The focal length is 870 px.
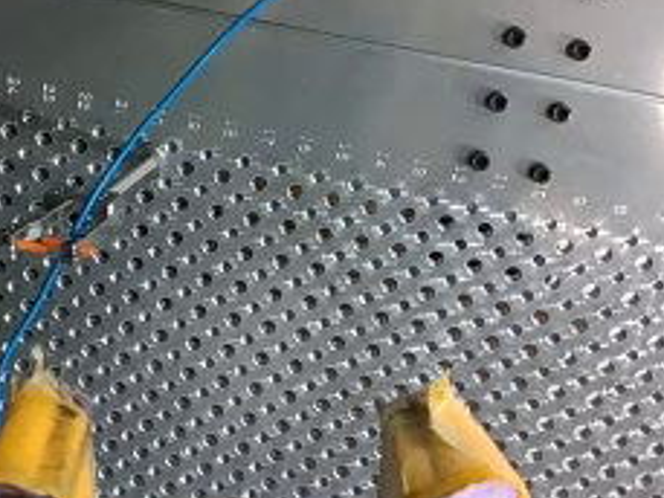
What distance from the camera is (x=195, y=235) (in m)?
0.475

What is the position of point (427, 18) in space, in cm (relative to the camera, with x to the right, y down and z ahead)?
(4.5, -11.1, 43.7)

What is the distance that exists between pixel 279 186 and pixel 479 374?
0.153 m

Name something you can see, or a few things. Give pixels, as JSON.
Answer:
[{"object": "cable", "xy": [181, 88]}]

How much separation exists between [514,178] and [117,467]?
28.7 cm

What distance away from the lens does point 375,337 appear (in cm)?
48.8

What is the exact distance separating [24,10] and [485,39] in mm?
233

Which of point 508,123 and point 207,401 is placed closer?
point 508,123

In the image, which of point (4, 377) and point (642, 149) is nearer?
point (642, 149)

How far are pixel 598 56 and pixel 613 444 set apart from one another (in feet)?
0.688

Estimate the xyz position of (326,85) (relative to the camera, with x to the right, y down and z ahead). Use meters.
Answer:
(-0.003, -0.083, 0.448)

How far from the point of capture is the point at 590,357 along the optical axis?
1.591 feet

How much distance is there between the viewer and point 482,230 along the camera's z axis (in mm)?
473

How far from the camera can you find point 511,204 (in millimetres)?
462

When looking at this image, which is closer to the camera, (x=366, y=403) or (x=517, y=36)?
(x=517, y=36)

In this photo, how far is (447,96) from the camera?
1.469ft

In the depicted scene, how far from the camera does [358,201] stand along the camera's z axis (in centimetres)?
46.6

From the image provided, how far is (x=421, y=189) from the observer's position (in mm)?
462
